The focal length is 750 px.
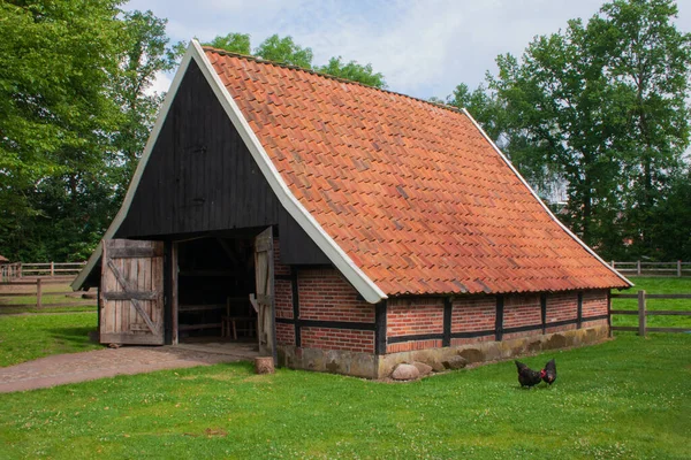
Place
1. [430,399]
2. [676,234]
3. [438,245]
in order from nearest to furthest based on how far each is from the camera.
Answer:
1. [430,399]
2. [438,245]
3. [676,234]

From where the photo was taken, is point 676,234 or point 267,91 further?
point 676,234

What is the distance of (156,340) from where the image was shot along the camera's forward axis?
53.2ft

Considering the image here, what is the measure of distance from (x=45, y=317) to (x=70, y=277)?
12.6m

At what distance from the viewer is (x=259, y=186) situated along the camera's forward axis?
44.6ft

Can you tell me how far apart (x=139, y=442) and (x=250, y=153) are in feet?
22.2

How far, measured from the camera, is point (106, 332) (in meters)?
16.4

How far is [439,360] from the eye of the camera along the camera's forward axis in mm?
13203

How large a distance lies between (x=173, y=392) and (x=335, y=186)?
483cm

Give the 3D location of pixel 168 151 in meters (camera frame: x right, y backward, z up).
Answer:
(-3.72, -15.75, 1.66)

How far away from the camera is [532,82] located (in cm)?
4647

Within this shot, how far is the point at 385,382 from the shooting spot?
38.7 feet

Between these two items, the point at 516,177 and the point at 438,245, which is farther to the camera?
the point at 516,177

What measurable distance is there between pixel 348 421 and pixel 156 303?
8534 millimetres

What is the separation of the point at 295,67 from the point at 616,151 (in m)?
31.5

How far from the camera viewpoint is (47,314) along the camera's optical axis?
2538cm

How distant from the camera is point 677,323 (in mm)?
21594

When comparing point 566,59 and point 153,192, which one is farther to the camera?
point 566,59

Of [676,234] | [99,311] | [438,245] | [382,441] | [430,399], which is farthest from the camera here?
[676,234]

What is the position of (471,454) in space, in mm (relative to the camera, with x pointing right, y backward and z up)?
(1245, -7391, -2222)

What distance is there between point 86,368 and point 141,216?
4394 millimetres

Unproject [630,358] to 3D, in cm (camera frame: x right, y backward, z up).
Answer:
(547, -1436, -246)

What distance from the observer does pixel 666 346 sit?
16.2 meters
